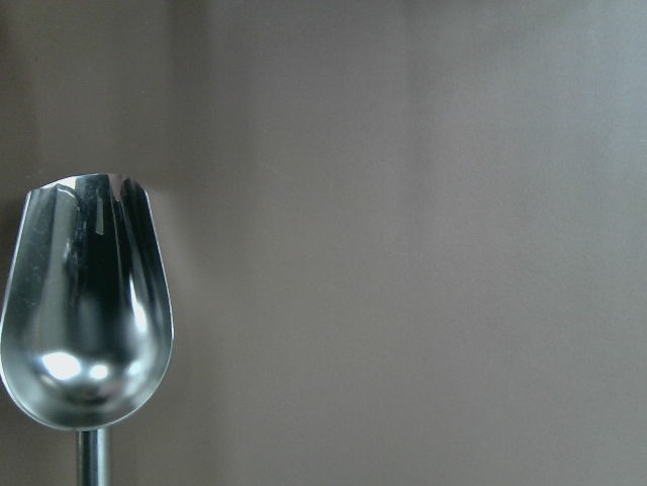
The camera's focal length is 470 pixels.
### How far back from the lens is point (18, 80)? No need to be exact. Say it as you would aloud.
twenty-nine centimetres

### From this vantage point, how far off is point (425, 60)? No need to be exact. Say it as you would aloud.
thirty-one centimetres

### Estimate how far from the lens point (64, 153) is. No need to be exact. Say it as you would aloud.
twenty-nine centimetres

### What's the depth of point (117, 389) in this frame? No need to be exact. Say it as you would aloud.
twenty-eight centimetres

### dist point (64, 153) to point (560, 192)? No need to be exact. Say it as you would aloud.
thirty-three centimetres

### What's the depth to point (477, 224)? No need to be exact. Say it as you would aloud.
thirty-two centimetres

### What is the direct line distance between point (311, 466) and point (425, 60)? No need to be exact. Say it as you would aloud.
twenty-eight centimetres

